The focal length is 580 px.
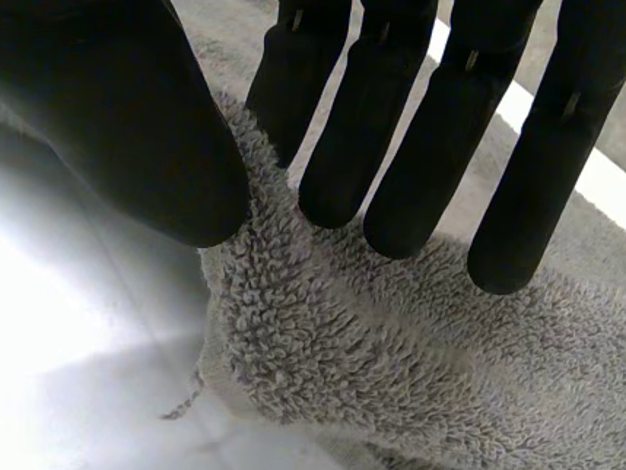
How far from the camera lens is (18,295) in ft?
0.540

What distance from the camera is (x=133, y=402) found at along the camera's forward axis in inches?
6.10

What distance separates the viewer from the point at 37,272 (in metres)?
0.172

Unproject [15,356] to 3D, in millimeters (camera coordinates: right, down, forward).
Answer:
(-79, 33, 152)

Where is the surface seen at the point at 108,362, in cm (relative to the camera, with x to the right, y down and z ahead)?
(-5.7, 3.6, 16.0)

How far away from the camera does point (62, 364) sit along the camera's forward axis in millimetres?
155

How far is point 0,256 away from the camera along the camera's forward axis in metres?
0.171

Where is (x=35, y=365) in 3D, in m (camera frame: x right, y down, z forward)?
(-0.074, 0.035, 0.152)

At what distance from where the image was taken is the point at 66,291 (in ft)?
0.559

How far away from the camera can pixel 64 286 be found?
0.171 meters

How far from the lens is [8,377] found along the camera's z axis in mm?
147

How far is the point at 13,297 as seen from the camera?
0.538 ft
